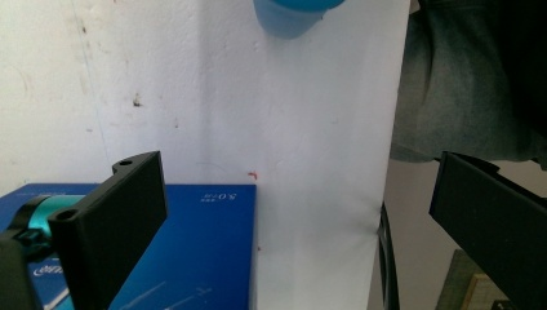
* **the spot at (426, 262) depth estimate:** 112.6 cm
* **the white board at (310, 160) vs the spot at (118, 213) farther:** The white board at (310, 160)
* **farther from viewpoint the spot at (519, 269) vs the spot at (305, 264):** The spot at (305, 264)
